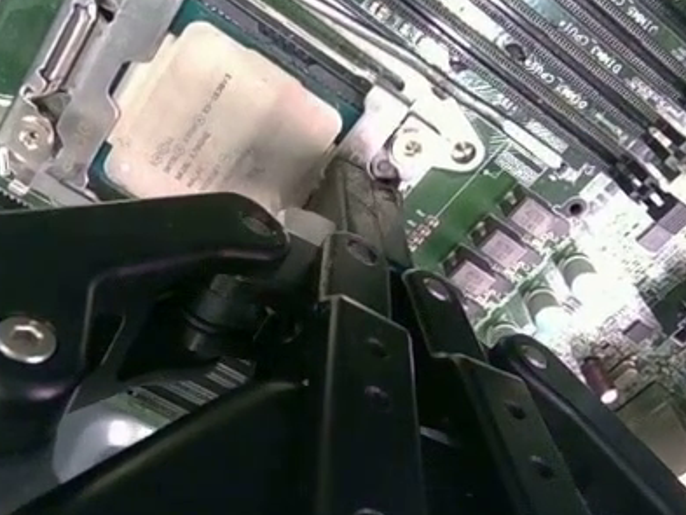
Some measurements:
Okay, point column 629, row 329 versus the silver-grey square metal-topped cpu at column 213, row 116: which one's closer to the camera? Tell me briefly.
Looks like the silver-grey square metal-topped cpu at column 213, row 116.
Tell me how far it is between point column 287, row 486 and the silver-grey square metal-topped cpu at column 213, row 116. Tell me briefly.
The distance is about 0.094 meters.
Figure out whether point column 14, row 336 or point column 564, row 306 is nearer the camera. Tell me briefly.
Should be point column 14, row 336.
